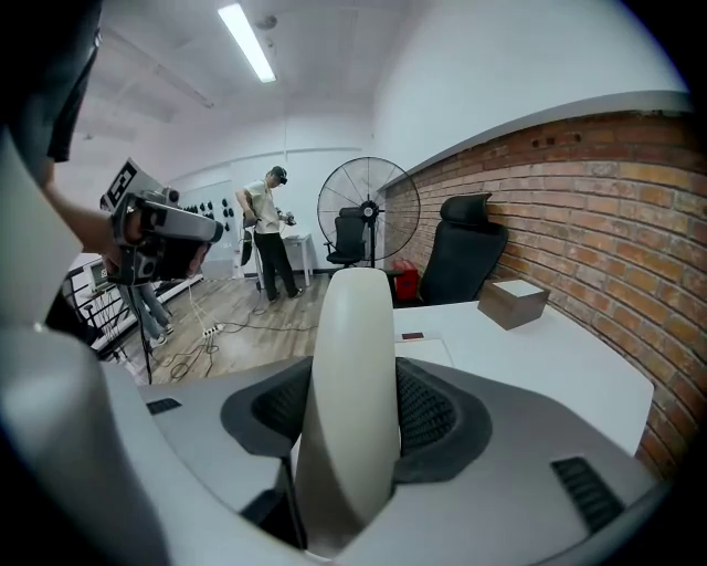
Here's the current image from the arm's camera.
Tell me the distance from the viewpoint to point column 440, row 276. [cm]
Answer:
94.0 centimetres.
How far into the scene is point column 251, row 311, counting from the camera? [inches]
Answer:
73.6 inches.
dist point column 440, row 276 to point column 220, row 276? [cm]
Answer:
391.3 centimetres.
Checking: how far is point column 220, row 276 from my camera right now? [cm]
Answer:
297.7 centimetres.
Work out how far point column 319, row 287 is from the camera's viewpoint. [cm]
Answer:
246.4 centimetres.
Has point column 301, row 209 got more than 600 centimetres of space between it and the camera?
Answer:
No.
